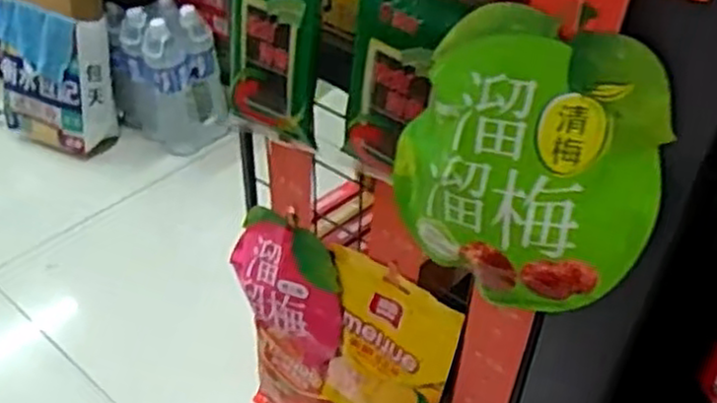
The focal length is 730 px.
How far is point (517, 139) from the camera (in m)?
0.41
